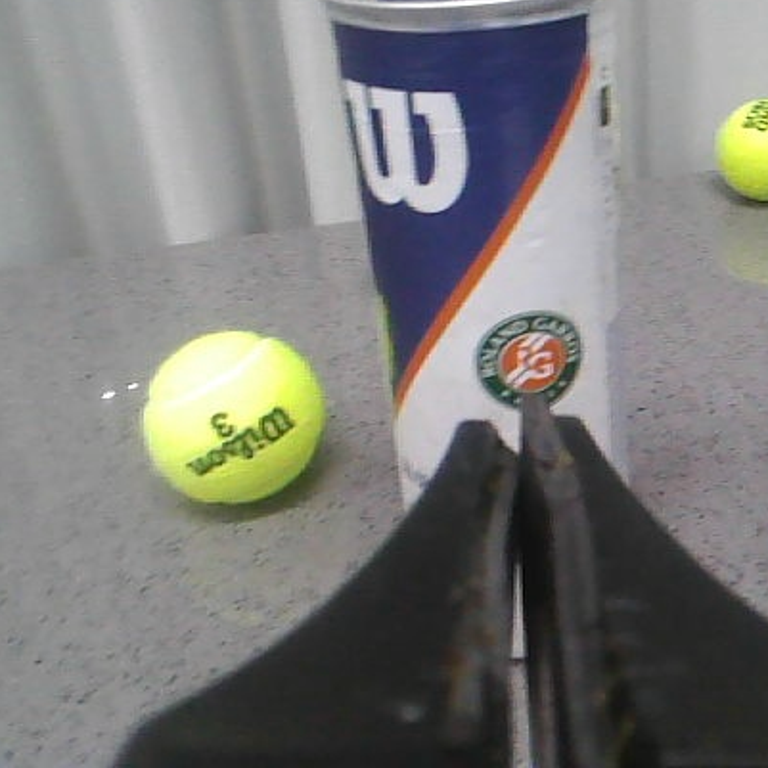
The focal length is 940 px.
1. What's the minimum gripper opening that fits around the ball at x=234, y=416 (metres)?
0.068 metres
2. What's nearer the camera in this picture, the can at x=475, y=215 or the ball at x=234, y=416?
the can
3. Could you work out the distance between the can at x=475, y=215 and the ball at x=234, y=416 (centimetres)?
16.8 centimetres
